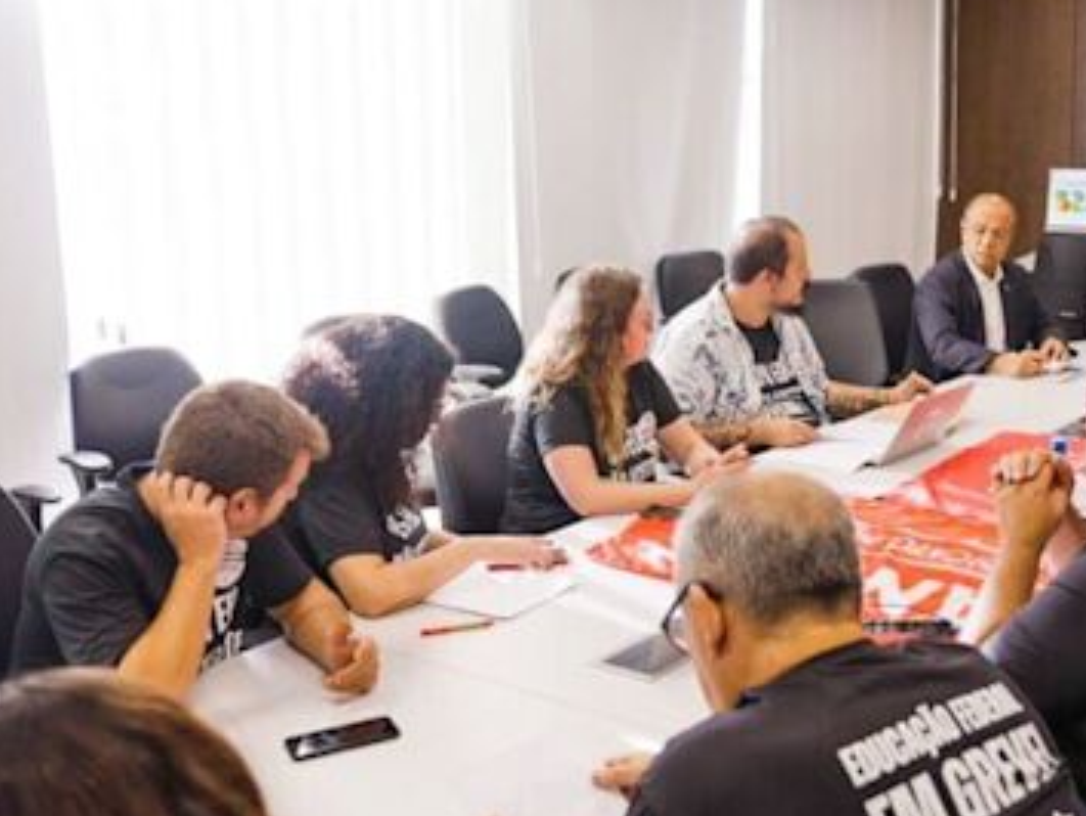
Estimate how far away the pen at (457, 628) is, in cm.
243.0
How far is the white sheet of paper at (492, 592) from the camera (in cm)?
260.0
